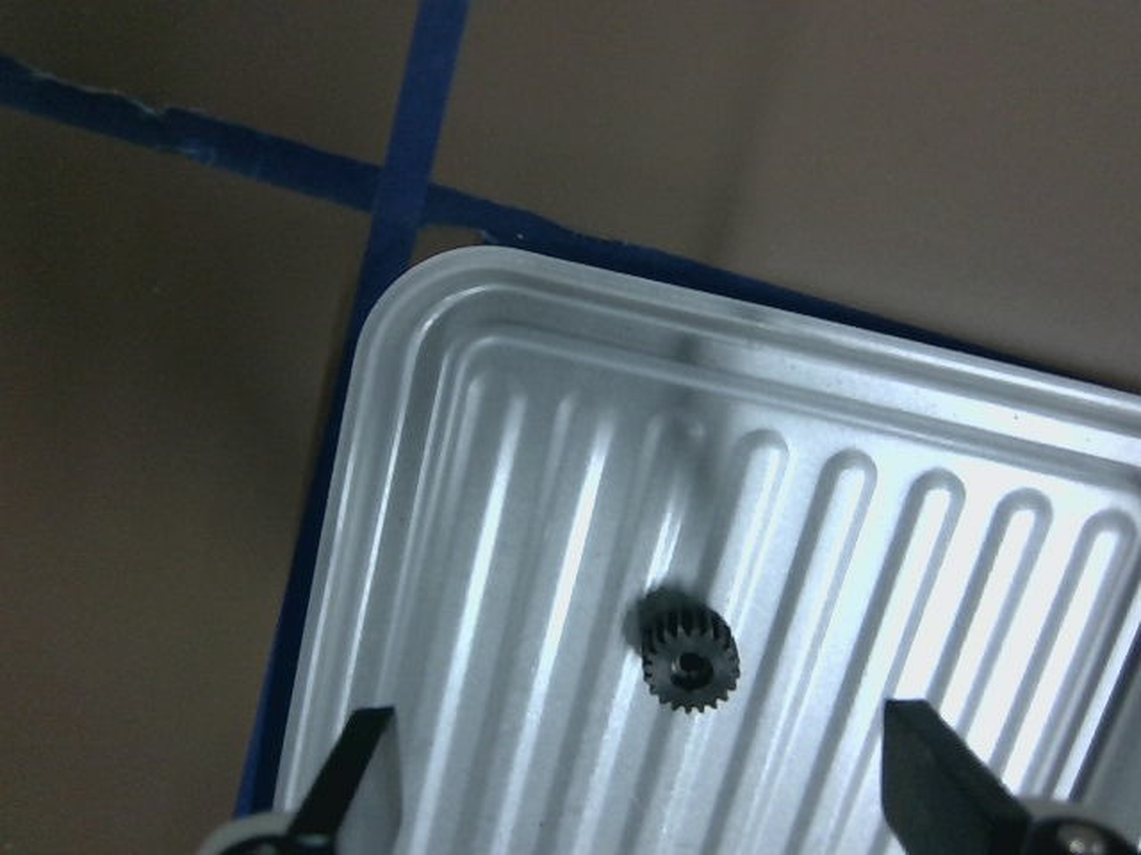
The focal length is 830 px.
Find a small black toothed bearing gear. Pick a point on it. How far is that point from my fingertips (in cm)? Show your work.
Where the fingertips would meet: at (635, 725), depth ~ 16.0 cm
Small black toothed bearing gear: at (690, 663), depth ~ 18.6 cm
Ahead = object depth - fingertip depth = 18.6 - 16.0 = 2.6 cm
Right of the fingertips ~ 1.4 cm
Down from the fingertips ~ -0.5 cm
Distance = sqrt(ahead**2 + right**2 + down**2) = sqrt(2.6**2 + 1.4**2 + (-0.5)**2) = 3.0 cm
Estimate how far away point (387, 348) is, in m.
0.17
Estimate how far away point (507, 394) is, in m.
0.18
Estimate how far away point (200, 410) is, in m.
0.19
